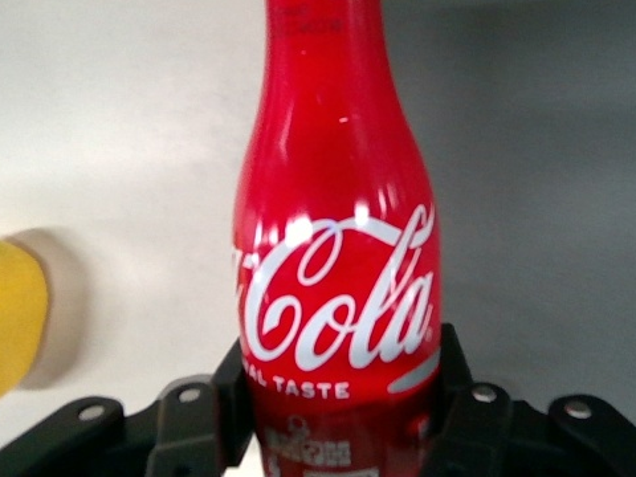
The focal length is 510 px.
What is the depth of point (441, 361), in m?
0.12
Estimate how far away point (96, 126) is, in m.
0.23
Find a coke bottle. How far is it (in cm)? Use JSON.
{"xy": [338, 239], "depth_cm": 10.0}
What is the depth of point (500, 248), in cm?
24.7
